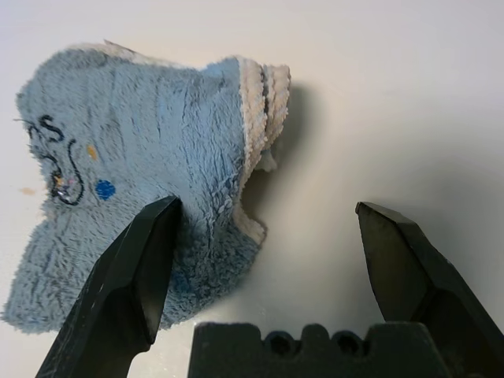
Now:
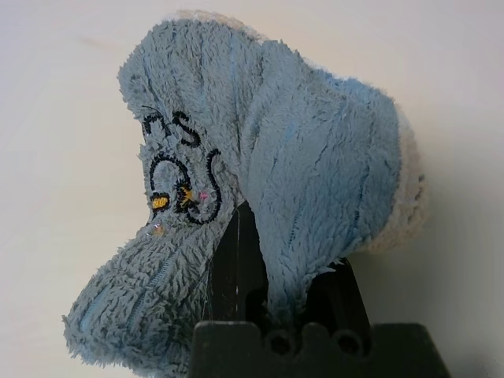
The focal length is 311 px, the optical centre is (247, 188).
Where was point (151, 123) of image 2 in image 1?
moved
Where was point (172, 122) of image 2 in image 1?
moved
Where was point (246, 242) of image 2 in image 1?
moved
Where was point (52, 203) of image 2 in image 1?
out of view
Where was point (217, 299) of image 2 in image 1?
on the gripper
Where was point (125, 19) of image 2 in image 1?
out of view
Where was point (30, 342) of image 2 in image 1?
out of view
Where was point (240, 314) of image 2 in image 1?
on the gripper
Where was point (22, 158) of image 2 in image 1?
out of view
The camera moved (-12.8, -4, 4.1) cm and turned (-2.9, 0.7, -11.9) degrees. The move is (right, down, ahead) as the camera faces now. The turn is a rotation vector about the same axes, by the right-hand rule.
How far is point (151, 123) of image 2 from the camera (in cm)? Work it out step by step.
In image 1: it moved, so can't triangulate
Depth by eye ≈ 12.1 cm
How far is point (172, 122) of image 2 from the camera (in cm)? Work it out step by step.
In image 1: it moved, so can't triangulate
Depth by eye ≈ 11.8 cm
